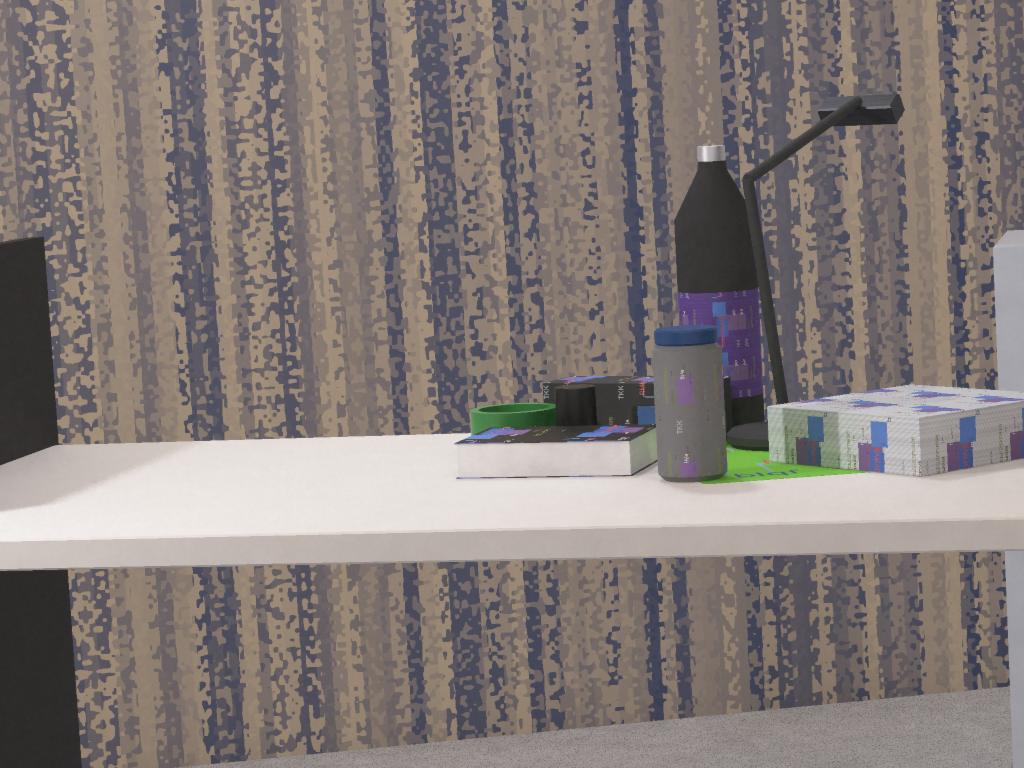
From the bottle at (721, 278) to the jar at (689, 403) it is 0.37m.
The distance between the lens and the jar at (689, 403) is 2.89m.
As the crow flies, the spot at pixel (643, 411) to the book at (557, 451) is 0.22m.
